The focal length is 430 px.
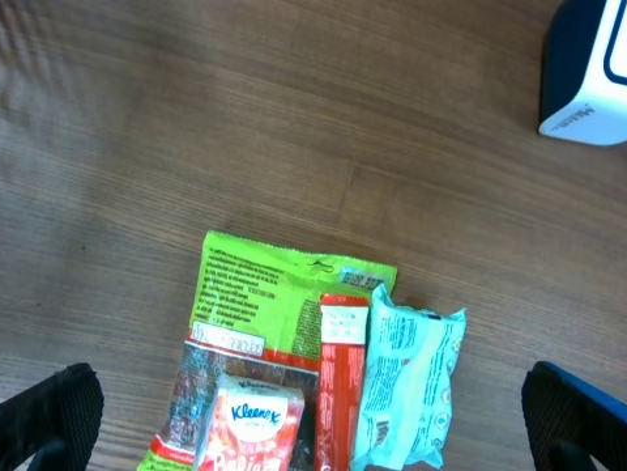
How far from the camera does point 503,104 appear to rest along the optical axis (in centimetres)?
36.6

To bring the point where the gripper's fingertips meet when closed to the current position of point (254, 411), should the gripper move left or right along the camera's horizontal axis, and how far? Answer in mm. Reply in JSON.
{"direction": "left", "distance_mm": 33}

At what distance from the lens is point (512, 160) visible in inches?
14.28

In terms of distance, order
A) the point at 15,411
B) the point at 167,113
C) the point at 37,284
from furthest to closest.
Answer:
the point at 167,113 → the point at 37,284 → the point at 15,411

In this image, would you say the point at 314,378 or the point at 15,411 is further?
the point at 314,378

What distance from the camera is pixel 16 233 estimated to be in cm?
27.5

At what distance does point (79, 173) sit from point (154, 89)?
3.09 inches

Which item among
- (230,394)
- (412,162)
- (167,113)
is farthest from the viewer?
(412,162)

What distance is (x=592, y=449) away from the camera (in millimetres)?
73

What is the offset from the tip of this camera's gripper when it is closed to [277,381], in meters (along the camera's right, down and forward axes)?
(-0.023, 0.061, 0.181)

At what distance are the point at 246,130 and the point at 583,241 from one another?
30.6cm

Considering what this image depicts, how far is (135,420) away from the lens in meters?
0.281

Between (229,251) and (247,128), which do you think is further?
(247,128)

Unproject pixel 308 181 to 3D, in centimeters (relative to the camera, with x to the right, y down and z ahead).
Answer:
(-0.3, -4.1, 32.1)

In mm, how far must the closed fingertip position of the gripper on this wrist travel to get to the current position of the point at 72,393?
49

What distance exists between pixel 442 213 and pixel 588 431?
0.921 feet

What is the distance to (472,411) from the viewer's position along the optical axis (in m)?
0.334

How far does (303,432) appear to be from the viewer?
0.900 ft

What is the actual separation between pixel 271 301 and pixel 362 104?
6.73 inches

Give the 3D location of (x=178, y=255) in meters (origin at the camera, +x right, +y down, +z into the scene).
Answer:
(-0.094, 0.014, 0.296)

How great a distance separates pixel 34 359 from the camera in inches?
10.67

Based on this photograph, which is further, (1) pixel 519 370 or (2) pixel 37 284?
(1) pixel 519 370

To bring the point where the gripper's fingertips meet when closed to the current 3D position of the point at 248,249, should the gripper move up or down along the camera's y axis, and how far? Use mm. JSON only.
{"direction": "up", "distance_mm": 25}

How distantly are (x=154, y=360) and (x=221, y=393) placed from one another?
7.1 centimetres

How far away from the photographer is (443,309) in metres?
0.336

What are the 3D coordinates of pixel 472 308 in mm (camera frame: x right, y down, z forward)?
(129, 59, 342)

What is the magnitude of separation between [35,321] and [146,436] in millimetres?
105
